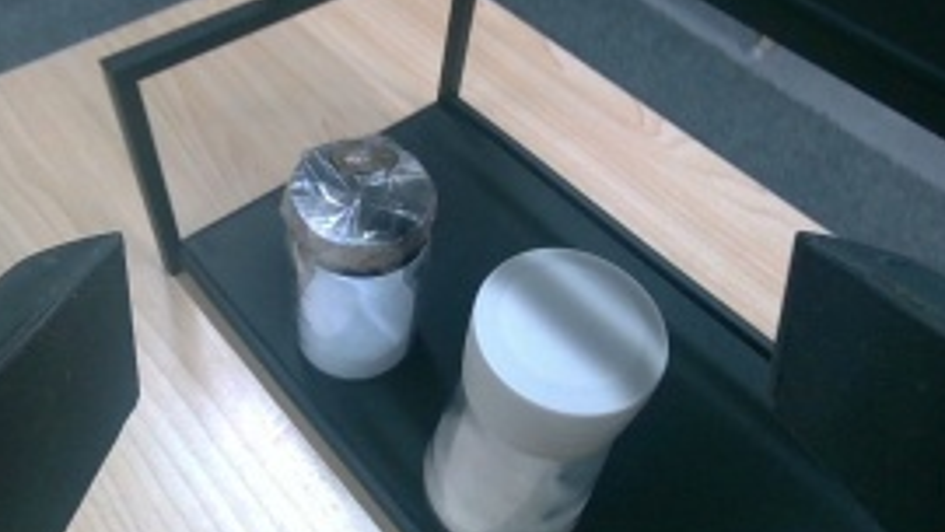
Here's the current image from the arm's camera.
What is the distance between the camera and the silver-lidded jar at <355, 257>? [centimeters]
34.0 cm
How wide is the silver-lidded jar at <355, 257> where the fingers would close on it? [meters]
0.060 m
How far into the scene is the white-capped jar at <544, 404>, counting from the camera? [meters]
0.241 m
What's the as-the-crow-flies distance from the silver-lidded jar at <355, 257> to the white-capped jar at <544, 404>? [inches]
4.9 in
